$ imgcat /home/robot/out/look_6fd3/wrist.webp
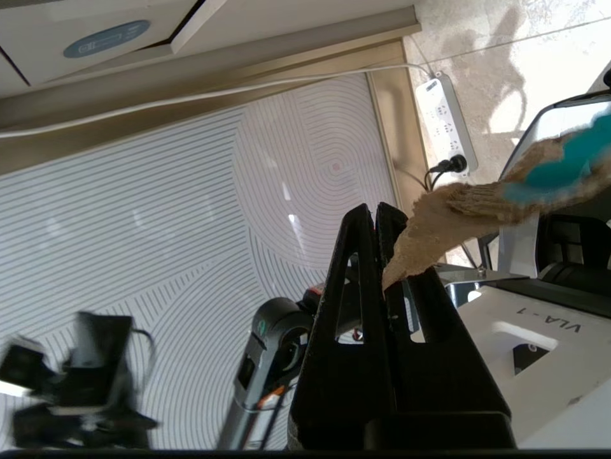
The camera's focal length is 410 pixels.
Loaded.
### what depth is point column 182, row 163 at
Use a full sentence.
Looking through the camera, point column 182, row 163 is about 831 millimeters away.

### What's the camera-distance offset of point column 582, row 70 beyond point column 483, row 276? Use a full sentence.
Relative to the camera, point column 582, row 70 is deeper than point column 483, row 276 by 196 millimeters.

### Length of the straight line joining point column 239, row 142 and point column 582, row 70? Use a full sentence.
The distance of point column 239, row 142 from point column 582, row 70 is about 650 millimeters.

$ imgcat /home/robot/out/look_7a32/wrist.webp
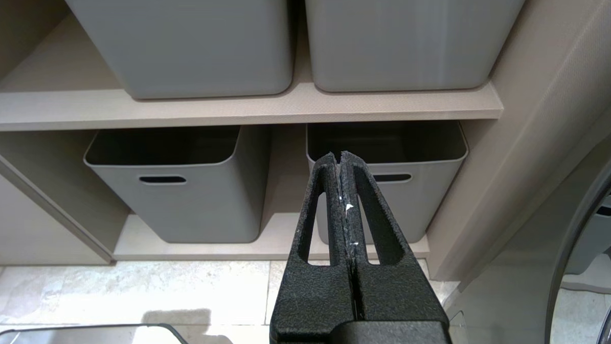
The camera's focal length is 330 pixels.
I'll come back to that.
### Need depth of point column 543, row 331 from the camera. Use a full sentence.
Measured from the camera, point column 543, row 331 is 320 millimeters away.

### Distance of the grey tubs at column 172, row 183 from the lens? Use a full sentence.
In camera coordinates, the grey tubs at column 172, row 183 have a depth of 582 millimeters.

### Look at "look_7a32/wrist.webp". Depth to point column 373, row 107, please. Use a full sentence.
Point column 373, row 107 lies at roughly 429 millimeters from the camera.

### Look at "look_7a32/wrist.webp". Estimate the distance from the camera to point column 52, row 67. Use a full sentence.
The depth of point column 52, row 67 is 541 millimeters.

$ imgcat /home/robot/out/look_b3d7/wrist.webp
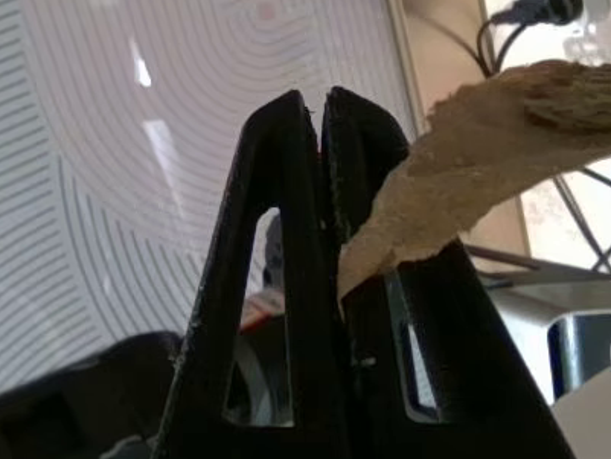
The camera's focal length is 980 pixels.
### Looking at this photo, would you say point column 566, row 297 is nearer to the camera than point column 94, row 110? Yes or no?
yes

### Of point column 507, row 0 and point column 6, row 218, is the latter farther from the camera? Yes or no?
no

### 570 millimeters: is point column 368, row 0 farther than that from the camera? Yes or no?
yes

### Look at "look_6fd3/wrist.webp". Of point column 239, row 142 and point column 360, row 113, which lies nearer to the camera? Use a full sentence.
When point column 239, row 142 and point column 360, row 113 are compared by distance to the camera, the closer is point column 239, row 142.

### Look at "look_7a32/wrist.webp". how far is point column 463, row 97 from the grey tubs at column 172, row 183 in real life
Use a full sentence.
The segment joining the grey tubs at column 172, row 183 and point column 463, row 97 has a length of 479 millimeters.

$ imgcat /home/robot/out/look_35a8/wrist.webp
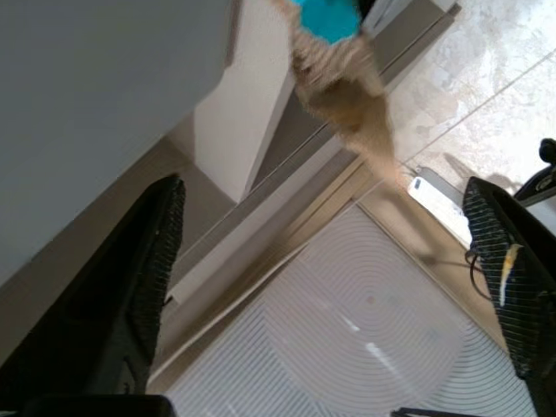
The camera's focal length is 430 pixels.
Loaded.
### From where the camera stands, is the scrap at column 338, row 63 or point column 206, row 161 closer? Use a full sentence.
From the camera's viewpoint, the closer of the scrap at column 338, row 63 and point column 206, row 161 is the scrap at column 338, row 63.

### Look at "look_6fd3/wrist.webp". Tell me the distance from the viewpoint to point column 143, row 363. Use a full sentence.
The distance from the camera to point column 143, row 363 is 862 millimeters.

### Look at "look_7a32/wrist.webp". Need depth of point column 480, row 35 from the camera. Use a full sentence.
The image puts point column 480, row 35 at a depth of 359 millimeters.

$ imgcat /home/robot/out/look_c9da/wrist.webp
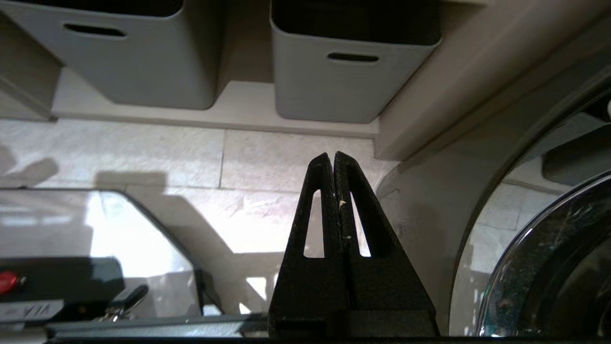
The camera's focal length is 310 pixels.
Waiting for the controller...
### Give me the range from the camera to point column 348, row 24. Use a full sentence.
Point column 348, row 24 lies at roughly 661 millimeters from the camera.

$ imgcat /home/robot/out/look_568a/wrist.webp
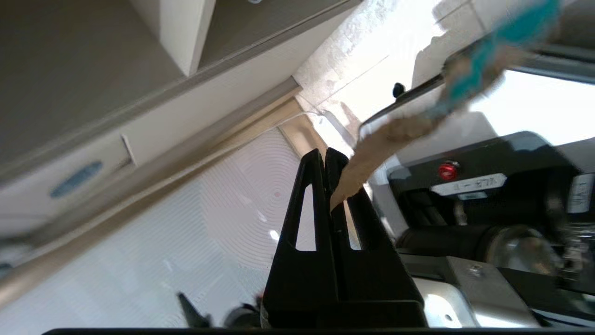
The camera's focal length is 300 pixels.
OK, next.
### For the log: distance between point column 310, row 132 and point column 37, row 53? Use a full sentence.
Taking depth into account, point column 310, row 132 and point column 37, row 53 are 829 millimeters apart.

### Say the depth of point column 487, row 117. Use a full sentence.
The z-distance from the camera to point column 487, row 117 is 357 millimeters.

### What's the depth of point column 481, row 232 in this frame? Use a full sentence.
The z-distance from the camera to point column 481, row 232 is 362 millimeters.

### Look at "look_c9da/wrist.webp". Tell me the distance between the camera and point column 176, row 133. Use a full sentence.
The distance between the lens and point column 176, row 133 is 716 millimeters.

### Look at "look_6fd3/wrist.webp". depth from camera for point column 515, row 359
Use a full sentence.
The camera sees point column 515, row 359 at a depth of 403 millimeters.

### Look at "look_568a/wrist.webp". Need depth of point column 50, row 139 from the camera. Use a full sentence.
Measured from the camera, point column 50, row 139 is 390 millimeters away.

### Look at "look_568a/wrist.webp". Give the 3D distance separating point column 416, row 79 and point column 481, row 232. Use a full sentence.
The vector from point column 416, row 79 to point column 481, row 232 has a length of 433 millimeters.

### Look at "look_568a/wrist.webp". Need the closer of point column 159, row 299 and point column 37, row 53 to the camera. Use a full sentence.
Comparing point column 159, row 299 and point column 37, row 53, the smaller distance from the camera belongs to point column 37, row 53.

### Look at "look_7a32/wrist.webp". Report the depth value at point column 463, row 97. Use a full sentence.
Point column 463, row 97 appears at a camera distance of 423 millimeters.

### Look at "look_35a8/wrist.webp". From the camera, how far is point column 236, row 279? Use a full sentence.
Point column 236, row 279 appears at a camera distance of 890 millimeters.

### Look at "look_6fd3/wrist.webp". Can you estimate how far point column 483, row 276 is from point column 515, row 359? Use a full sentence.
The vector from point column 515, row 359 to point column 483, row 276 has a length of 97 millimeters.

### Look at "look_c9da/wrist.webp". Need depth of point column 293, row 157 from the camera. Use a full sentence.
The range from the camera to point column 293, row 157 is 726 millimeters.

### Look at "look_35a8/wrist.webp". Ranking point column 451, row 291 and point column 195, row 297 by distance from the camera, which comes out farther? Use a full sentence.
From the camera's viewpoint, the farther of point column 451, row 291 and point column 195, row 297 is point column 451, row 291.

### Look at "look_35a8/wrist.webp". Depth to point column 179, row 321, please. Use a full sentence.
The distance between the lens and point column 179, row 321 is 830 millimeters.

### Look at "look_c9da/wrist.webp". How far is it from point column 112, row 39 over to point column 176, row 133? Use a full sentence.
The real-world distance between point column 112, row 39 and point column 176, row 133 is approximately 277 millimeters.

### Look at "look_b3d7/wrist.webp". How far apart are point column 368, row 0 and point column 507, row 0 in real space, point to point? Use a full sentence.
The distance of point column 368, row 0 from point column 507, row 0 is about 149 millimeters.

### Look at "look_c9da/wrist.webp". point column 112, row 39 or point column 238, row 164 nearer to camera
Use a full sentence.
Of point column 112, row 39 and point column 238, row 164, the camera is closer to point column 112, row 39.

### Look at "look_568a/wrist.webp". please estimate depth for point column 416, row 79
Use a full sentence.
From where the picture was taken, point column 416, row 79 is about 688 millimeters away.

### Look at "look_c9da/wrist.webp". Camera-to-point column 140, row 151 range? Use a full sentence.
Point column 140, row 151 lies at roughly 696 millimeters from the camera.

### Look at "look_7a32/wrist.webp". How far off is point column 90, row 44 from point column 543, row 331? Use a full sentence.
The vector from point column 543, row 331 to point column 90, row 44 has a length of 772 millimeters.

